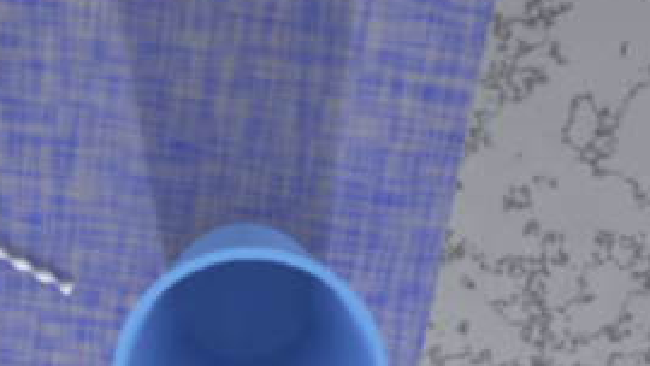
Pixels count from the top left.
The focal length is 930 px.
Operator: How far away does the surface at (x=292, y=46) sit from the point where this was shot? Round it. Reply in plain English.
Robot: The surface at (x=292, y=46) is at a depth of 33 cm.
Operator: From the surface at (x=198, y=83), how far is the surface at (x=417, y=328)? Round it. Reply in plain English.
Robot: The vector from the surface at (x=198, y=83) to the surface at (x=417, y=328) has a length of 12 cm.
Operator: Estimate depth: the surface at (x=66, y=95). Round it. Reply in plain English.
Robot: The surface at (x=66, y=95) appears at a camera distance of 32 cm.
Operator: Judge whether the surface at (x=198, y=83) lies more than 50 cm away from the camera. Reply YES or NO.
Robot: NO
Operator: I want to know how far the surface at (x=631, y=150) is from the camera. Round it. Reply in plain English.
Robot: The image puts the surface at (x=631, y=150) at a depth of 103 cm.
